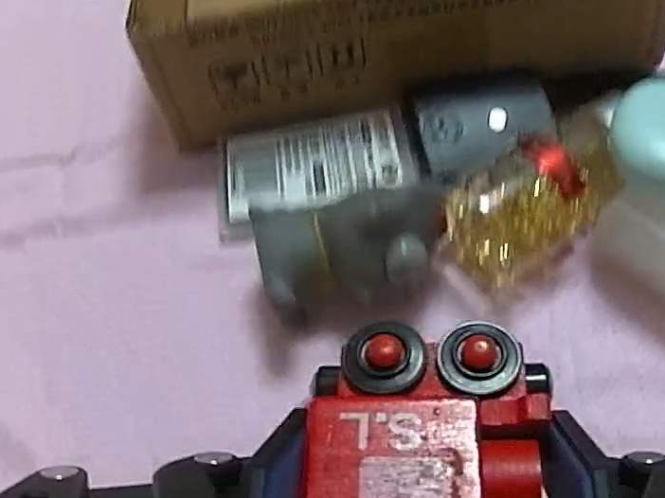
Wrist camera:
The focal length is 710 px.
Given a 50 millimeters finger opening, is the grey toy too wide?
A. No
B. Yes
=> A
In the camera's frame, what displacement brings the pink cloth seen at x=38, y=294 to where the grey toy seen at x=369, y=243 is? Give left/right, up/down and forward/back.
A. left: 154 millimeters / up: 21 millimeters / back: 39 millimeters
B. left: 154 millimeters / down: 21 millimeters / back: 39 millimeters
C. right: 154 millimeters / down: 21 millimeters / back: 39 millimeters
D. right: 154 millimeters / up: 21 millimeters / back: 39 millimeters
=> D
